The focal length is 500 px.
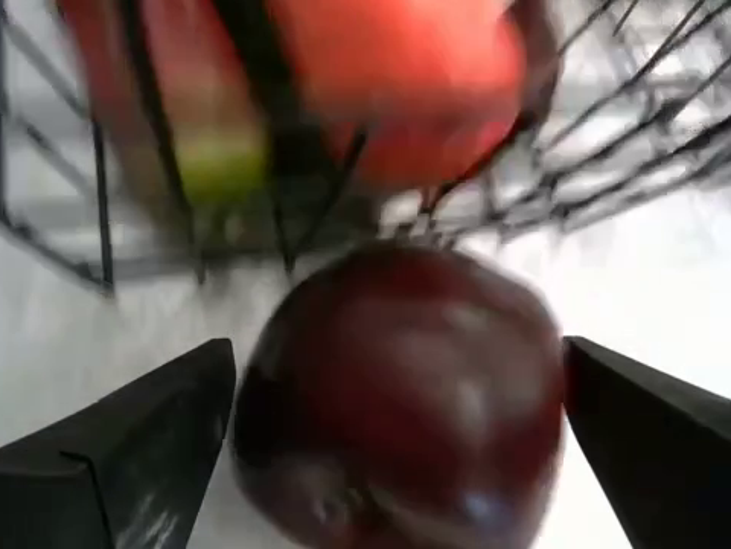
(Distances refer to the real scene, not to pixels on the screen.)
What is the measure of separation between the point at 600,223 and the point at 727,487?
15.0 centimetres

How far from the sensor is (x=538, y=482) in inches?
3.53

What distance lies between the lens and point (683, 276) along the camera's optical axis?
0.20 metres

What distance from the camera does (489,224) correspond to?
18.5cm

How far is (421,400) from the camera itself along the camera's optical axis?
0.280ft

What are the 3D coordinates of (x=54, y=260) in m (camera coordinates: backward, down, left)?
(-0.143, -0.004, 0.093)

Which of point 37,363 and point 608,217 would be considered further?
point 608,217

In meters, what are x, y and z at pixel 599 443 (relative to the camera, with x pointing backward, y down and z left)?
(-0.092, 0.031, -0.043)

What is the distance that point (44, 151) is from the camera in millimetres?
160

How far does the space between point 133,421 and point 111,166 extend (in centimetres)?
12.1

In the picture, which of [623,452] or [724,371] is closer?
[623,452]

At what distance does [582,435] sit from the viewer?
9.8 centimetres

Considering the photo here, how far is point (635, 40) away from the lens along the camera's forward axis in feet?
0.82

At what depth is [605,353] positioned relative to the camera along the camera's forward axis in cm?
9.7

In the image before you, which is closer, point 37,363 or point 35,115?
point 37,363

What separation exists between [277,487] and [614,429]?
6.2cm

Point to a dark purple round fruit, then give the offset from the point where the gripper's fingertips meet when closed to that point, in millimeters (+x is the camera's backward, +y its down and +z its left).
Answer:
[407, 395], offset (24, 2, -1)
